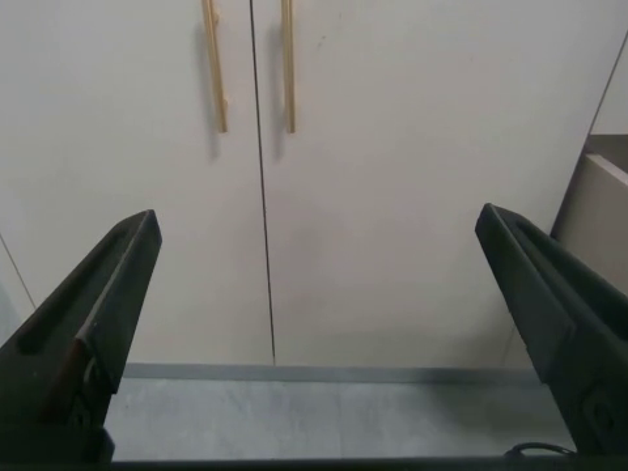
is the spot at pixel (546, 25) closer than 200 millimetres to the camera No
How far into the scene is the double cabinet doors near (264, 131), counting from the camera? Approx. 499 millimetres
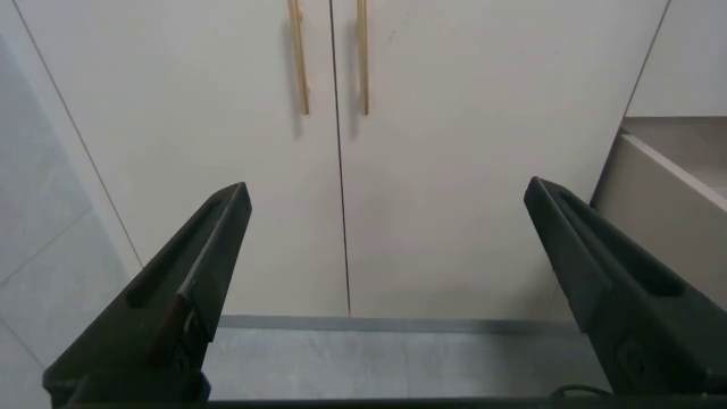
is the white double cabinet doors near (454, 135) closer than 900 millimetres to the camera Yes
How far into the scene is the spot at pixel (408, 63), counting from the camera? Approx. 460 millimetres
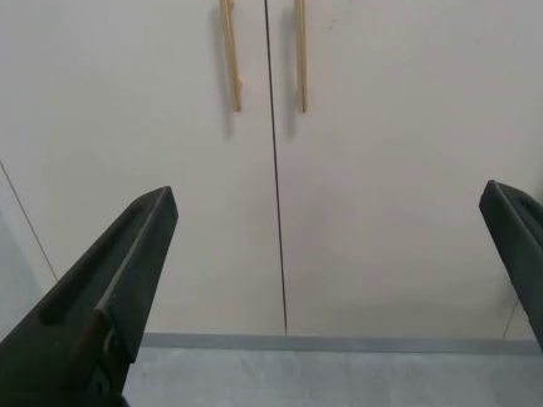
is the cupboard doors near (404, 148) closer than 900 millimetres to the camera Yes
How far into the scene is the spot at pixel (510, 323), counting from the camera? Approx. 663 millimetres
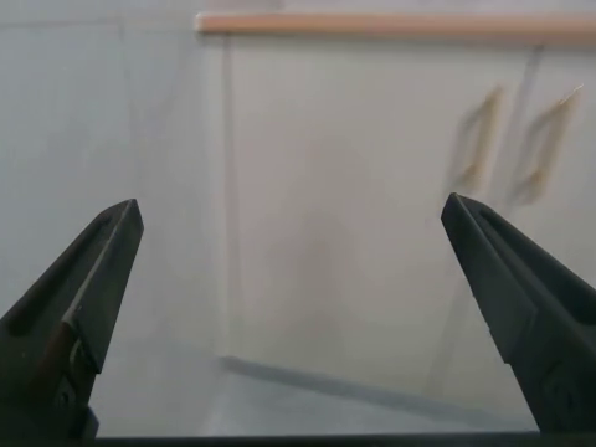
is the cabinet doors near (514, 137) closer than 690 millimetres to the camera Yes
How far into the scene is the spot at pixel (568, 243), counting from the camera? Approx. 597 millimetres
